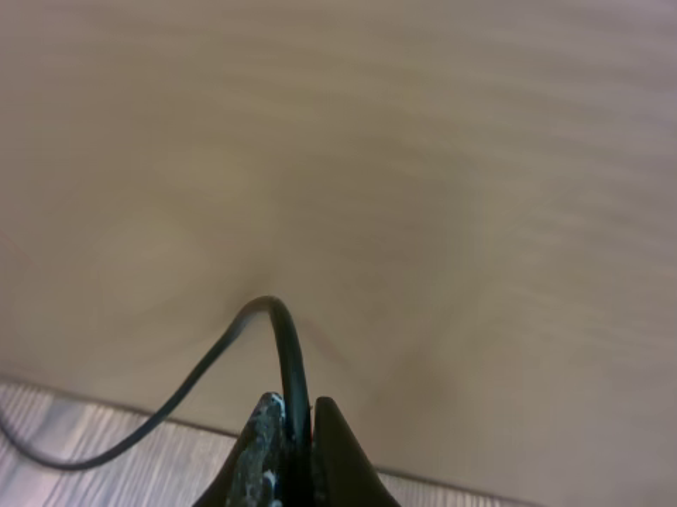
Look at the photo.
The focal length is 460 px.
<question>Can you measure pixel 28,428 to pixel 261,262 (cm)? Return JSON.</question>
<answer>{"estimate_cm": 26.1}</answer>
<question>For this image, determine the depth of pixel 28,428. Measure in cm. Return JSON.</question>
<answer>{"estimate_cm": 34.1}</answer>
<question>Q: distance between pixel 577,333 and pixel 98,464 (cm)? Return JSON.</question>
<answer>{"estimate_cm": 34.3}</answer>
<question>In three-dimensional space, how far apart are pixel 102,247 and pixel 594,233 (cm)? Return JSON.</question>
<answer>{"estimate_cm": 24.8}</answer>
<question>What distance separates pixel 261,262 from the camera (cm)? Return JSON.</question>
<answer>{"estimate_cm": 24.1}</answer>
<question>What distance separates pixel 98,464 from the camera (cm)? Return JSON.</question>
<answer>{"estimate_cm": 33.7}</answer>
